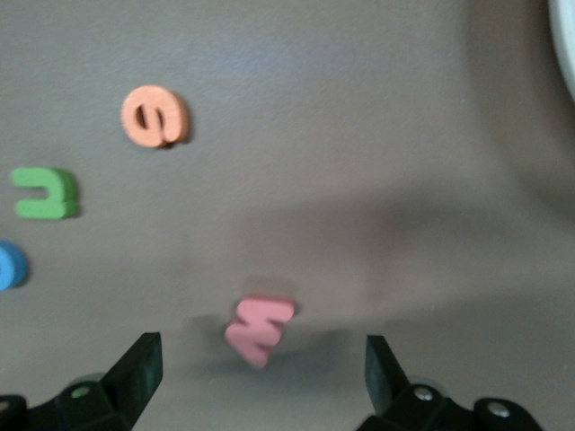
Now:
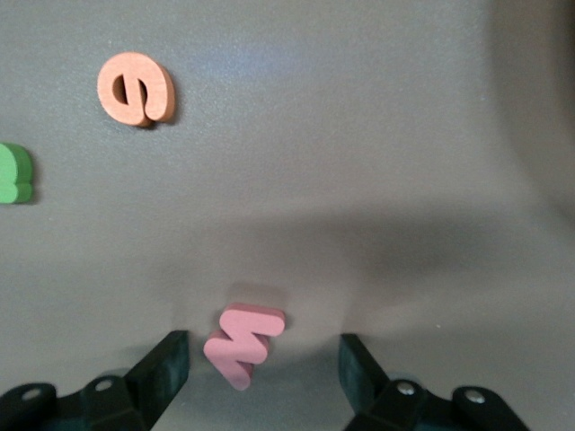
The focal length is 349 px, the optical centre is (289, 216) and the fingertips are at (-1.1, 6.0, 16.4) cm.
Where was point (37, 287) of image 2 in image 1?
[84, 286]
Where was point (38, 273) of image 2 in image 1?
[85, 274]
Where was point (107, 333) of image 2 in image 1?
[144, 323]
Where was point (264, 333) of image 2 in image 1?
[276, 319]
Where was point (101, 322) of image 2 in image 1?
[138, 314]
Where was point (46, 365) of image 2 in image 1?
[94, 348]
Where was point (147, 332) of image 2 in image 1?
[176, 322]
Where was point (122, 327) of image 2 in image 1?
[156, 317]
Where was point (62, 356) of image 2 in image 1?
[107, 342]
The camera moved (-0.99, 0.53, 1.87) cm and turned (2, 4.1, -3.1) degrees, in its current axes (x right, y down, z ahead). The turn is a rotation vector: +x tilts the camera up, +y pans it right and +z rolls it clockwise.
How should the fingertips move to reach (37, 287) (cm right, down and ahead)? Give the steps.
Same point in image 1: (84, 286)
Lens distortion: small
Without the rotation = (84, 286) rotated by (-2, -4.1, 3.1) degrees = (43, 290)
Parallax in x = 43 - 37 = 6 px, too small to triangulate
Estimated depth ~ 14.5 cm
Right of the camera = (x - centre x) * depth / focal length = (37 - 289) * 14.5 / 349 = -10.5 cm
Down from the camera = (y - centre y) * depth / focal length = (287 - 216) * 14.5 / 349 = 2.9 cm
Offset = (right, down, depth) - fingertips = (-10.5, 2.9, 14.5) - (-1.1, 6.0, 16.4) = (-9.4, -3.1, -1.9) cm
Between the fingers? no
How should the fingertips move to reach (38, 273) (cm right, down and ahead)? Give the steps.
Same point in image 1: (85, 274)
Lens distortion: small
Without the rotation = (85, 274) rotated by (-2, -4.1, 3.1) degrees = (45, 277)
Parallax in x = 45 - 38 = 7 px, too small to triangulate
Estimated depth ~ 14.4 cm
Right of the camera ~ -10.5 cm
Down from the camera ~ 2.4 cm
Offset = (right, down, depth) - fingertips = (-10.5, 2.4, 14.4) - (-1.1, 6.0, 16.4) = (-9.4, -3.6, -2.0) cm
Between the fingers? no
